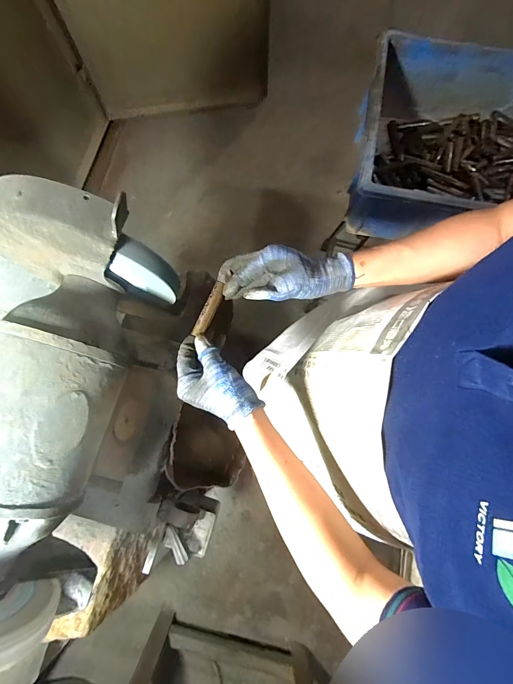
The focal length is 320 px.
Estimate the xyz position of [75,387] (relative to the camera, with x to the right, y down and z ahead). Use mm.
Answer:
(-198, 49, 345)

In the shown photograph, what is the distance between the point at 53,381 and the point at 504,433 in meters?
0.39

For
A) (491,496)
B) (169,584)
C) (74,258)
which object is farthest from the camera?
(169,584)

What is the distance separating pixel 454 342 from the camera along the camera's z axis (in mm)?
235

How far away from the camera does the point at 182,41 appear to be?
1.35 m

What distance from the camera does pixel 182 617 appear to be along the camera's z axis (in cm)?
119.2

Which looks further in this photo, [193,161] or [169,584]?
[193,161]

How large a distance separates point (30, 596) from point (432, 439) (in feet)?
1.52

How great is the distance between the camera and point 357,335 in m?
0.37

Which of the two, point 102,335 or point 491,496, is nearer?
point 491,496

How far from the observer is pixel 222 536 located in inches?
48.92

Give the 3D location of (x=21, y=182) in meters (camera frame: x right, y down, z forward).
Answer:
(-0.229, -0.156, 0.302)

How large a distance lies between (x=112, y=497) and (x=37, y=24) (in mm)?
1712

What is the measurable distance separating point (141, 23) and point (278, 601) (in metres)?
2.36

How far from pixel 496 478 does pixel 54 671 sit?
1.70 m

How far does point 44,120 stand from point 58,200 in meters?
1.58

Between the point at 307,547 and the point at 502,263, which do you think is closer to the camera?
the point at 502,263

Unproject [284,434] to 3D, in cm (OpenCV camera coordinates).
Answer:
(4.6, 15.3, 53.1)

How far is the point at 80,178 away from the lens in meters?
1.54

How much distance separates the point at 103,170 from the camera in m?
1.58

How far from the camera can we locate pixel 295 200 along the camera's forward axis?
1.57 m

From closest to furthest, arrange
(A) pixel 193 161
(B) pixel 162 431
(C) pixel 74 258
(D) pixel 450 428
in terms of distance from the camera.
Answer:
(D) pixel 450 428 < (C) pixel 74 258 < (B) pixel 162 431 < (A) pixel 193 161

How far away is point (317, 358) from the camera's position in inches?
16.71
